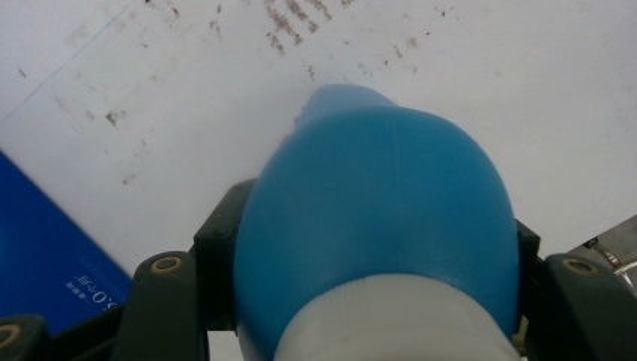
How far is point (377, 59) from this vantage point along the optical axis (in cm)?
20.4

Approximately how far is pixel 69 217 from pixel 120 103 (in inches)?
3.73

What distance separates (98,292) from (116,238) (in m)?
0.04

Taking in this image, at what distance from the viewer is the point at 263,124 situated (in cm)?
21.5

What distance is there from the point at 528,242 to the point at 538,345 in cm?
2.3

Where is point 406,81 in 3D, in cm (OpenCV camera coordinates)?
(5.6, -6.3, 20.8)

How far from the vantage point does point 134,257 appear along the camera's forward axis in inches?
9.55

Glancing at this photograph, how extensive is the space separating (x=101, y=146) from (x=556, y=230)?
32.8 centimetres

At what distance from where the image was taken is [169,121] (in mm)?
215

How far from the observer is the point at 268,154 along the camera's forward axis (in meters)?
0.22

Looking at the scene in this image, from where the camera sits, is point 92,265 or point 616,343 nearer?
point 616,343

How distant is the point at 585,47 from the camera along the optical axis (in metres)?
0.20

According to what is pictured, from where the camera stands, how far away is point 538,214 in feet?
0.77

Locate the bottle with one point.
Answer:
(376, 218)

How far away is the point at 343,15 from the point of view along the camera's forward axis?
197 millimetres

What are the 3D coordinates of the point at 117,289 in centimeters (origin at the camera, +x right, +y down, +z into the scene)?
(-14.4, 7.7, 23.1)

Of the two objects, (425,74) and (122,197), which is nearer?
(425,74)
